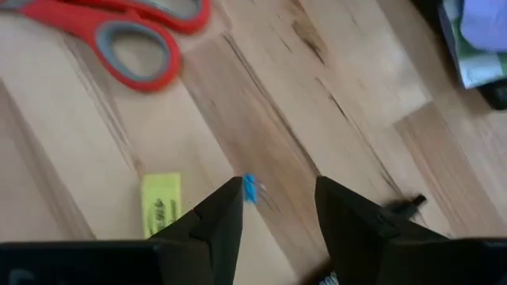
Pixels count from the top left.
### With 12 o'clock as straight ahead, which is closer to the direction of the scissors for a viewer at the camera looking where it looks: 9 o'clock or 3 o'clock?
9 o'clock

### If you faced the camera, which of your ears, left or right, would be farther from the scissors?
Left

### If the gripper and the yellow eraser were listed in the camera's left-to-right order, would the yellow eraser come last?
No

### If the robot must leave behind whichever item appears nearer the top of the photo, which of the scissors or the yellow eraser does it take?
The yellow eraser

